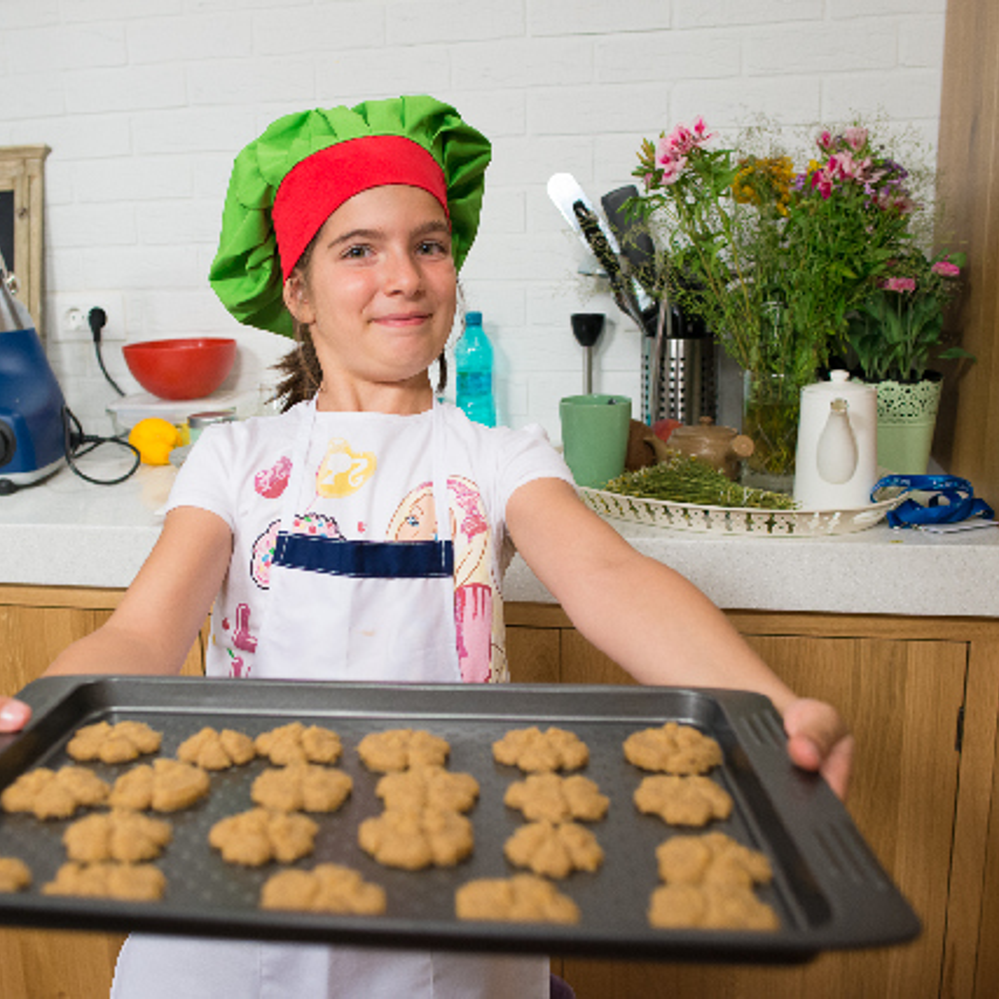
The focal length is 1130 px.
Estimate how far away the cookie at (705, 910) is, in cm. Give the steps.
Edge pixels: (648, 909), (774, 911)
True span ≈ 7.8 cm
Span in the image = sqrt((774 - 648)^2 + (911 - 909)^2) = 126 px
Distance = focal length * true span / span in the image = 1130 * 7.8 / 126 = 70.0 cm
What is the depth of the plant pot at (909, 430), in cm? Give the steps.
Edge pixels: (908, 383), (910, 474)
True span ≈ 14.1 cm
Span in the image = sqrt((910 - 908)^2 + (474 - 383)^2) = 91 px
Distance = focal length * true span / span in the image = 1130 * 14.1 / 91 = 175.1 cm
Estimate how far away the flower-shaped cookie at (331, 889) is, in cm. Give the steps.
Edge pixels: (261, 889), (385, 896)
True span ≈ 8.2 cm
Span in the image = sqrt((385 - 261)^2 + (896 - 889)^2) = 124 px
Distance = focal length * true span / span in the image = 1130 * 8.2 / 124 = 74.7 cm
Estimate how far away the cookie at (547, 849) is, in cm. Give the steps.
Edge pixels: (504, 849), (602, 849)
True span ≈ 7.0 cm
Span in the image = 602 - 504 = 98 px
Distance = focal length * true span / span in the image = 1130 * 7.0 / 98 = 80.7 cm
